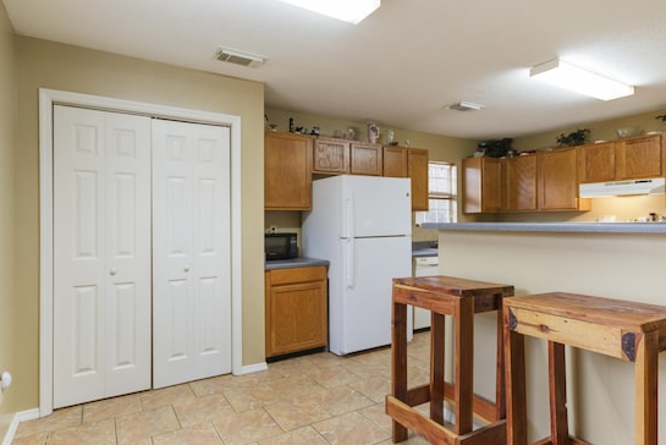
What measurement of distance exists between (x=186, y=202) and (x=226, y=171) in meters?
0.41

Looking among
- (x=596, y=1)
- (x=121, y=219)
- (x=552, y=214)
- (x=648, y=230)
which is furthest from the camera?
(x=552, y=214)

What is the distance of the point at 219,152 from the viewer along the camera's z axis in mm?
3068

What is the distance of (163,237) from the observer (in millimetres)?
2824

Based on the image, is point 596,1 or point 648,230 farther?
point 596,1

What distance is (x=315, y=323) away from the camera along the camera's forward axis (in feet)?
11.9

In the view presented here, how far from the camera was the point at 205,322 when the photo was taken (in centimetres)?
299

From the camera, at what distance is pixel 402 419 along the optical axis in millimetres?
2065

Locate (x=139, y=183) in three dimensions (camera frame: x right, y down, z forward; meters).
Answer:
(-1.40, -0.28, 2.73)

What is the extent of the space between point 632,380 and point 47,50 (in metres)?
3.61

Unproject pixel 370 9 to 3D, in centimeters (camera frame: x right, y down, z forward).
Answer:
(20, -113, 211)

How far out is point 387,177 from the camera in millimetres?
4089

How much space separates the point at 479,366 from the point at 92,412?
8.09 feet

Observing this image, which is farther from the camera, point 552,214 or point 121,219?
point 552,214

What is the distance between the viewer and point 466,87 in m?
3.59

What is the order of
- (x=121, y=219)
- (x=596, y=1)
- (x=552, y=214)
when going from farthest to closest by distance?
1. (x=552, y=214)
2. (x=121, y=219)
3. (x=596, y=1)

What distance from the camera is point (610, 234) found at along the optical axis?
169cm

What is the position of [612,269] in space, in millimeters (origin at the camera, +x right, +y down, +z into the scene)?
(1158, 198, 1677)

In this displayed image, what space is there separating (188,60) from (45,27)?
2.81 ft

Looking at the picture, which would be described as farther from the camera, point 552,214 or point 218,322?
point 552,214

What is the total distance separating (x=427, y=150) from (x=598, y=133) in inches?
81.1

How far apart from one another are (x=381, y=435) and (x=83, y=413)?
192 centimetres

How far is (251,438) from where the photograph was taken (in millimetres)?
2166
